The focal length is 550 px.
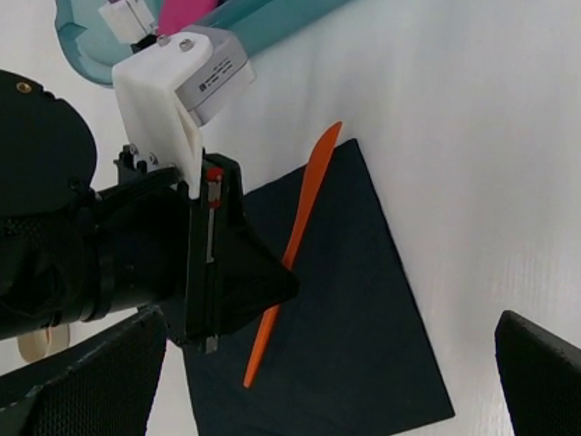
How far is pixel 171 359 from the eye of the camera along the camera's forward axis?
445 millimetres

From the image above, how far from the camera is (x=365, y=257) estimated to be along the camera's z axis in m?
0.368

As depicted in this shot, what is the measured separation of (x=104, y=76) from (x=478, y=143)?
268 mm

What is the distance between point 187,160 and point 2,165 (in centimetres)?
8.7

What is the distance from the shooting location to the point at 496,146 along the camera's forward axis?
1.097 feet

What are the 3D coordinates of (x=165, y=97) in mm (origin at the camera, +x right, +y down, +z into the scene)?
(-50, -49, 230)

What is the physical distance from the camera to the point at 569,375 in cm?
9.7

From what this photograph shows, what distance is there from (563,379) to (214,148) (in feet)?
1.248

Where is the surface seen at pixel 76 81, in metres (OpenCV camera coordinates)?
(-0.206, -0.131, 0.555)

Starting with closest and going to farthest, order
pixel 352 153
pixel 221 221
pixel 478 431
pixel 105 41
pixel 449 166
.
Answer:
pixel 221 221 → pixel 478 431 → pixel 449 166 → pixel 352 153 → pixel 105 41

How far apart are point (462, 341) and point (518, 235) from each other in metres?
0.074

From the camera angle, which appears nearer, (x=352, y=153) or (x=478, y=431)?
(x=478, y=431)

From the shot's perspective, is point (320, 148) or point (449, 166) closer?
point (449, 166)

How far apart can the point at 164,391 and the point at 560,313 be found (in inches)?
12.13

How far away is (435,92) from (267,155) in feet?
0.440

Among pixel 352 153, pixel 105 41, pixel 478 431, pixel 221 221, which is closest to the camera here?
pixel 221 221

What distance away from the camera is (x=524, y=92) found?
0.330 m

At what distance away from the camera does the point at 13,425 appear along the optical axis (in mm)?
82

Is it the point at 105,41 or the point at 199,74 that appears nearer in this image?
the point at 199,74

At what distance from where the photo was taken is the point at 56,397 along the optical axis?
0.094 m

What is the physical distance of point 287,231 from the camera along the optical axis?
40.4 centimetres

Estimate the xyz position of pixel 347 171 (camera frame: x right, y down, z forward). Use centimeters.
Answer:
(4.0, -3.2, 38.5)

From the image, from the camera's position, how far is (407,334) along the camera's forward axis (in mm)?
345
